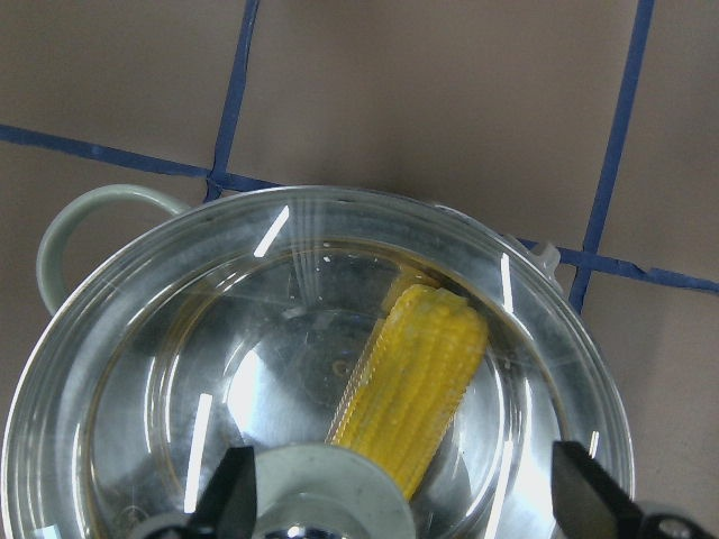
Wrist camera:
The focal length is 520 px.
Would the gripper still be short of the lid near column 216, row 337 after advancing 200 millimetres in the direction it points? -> No
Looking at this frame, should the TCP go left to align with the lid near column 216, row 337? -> Yes
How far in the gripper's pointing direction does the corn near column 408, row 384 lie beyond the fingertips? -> About 9.3 centimetres
